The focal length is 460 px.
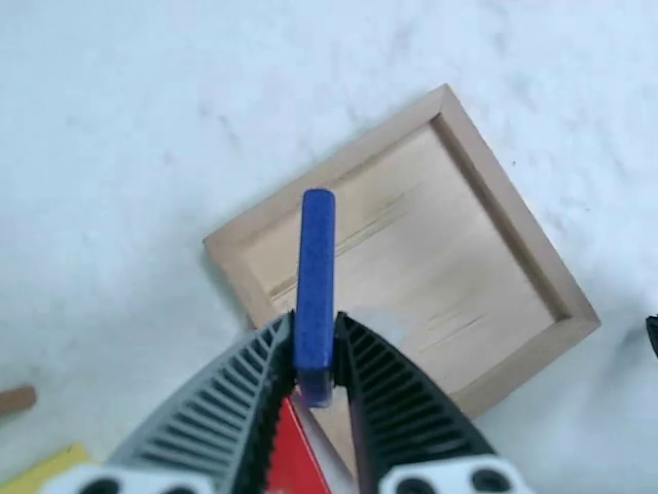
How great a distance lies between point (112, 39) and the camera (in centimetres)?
19.4

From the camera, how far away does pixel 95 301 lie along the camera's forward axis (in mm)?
188

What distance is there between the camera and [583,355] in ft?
0.642

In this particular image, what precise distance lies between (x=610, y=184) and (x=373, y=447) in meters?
0.173

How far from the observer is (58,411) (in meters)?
0.185

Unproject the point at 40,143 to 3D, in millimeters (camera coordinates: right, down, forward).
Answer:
(-118, -42, 190)

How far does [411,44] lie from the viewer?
0.656 ft

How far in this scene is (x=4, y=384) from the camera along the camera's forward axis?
0.605 feet

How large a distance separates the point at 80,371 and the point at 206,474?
5.30 inches

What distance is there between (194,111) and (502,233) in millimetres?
137

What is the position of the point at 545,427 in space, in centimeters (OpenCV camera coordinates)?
(9.0, 7.5, 19.4)

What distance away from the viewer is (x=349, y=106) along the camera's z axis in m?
0.198

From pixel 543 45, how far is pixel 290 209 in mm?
131

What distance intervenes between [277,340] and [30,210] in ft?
0.453

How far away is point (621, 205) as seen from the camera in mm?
200

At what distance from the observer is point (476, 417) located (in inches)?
7.32

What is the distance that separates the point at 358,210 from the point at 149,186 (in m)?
0.087

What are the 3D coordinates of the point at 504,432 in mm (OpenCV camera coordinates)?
(72, 76, 192)
